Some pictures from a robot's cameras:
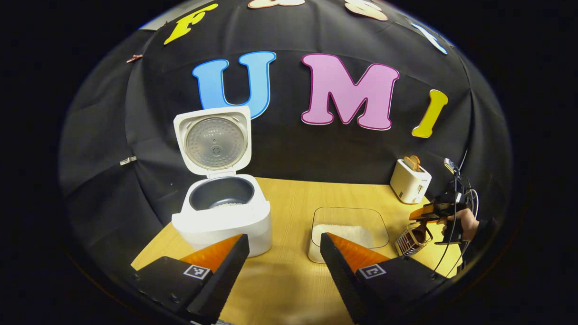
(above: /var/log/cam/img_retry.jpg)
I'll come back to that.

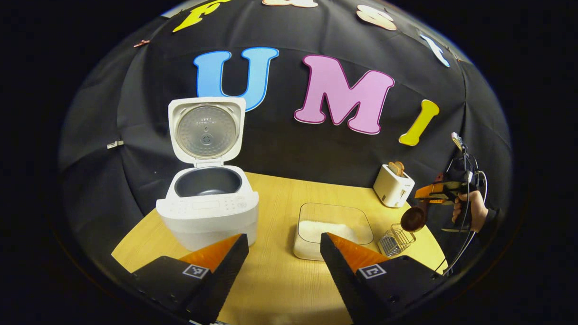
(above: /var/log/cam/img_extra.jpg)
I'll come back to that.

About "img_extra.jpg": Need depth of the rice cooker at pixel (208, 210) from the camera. 24.0 cm
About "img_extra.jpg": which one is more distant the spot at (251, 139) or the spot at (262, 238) the spot at (251, 139)
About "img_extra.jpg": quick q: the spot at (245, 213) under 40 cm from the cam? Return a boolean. true
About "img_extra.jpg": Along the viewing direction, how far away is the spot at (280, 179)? 73.8 cm
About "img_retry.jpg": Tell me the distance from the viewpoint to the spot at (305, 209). 55.5 cm
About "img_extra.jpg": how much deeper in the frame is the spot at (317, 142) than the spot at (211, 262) 53.2 cm
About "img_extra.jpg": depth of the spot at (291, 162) 67.7 cm
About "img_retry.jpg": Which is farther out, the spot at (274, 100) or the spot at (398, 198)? the spot at (398, 198)
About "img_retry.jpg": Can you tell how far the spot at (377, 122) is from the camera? 49.8 cm
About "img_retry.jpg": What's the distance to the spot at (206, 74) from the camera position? 42.6 cm
